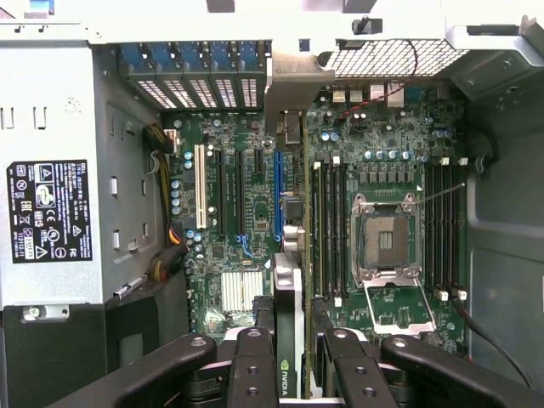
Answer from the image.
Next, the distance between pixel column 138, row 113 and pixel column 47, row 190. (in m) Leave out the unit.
0.109
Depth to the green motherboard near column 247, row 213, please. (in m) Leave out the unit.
0.357
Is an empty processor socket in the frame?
Yes.
